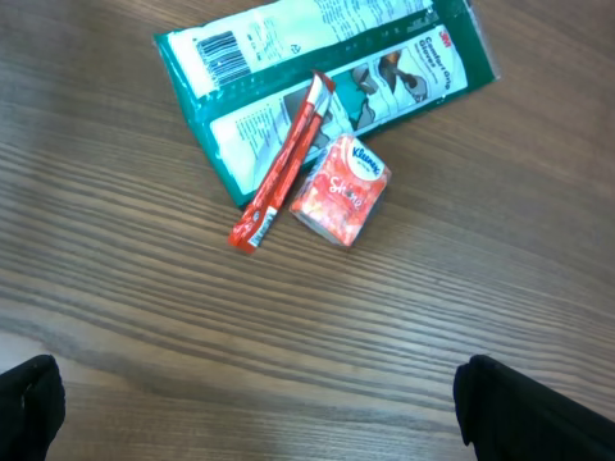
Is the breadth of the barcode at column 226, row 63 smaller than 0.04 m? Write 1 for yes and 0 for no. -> 1
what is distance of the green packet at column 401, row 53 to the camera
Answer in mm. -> 360
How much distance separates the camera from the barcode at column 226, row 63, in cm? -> 31.2
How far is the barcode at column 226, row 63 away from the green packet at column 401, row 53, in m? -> 0.158
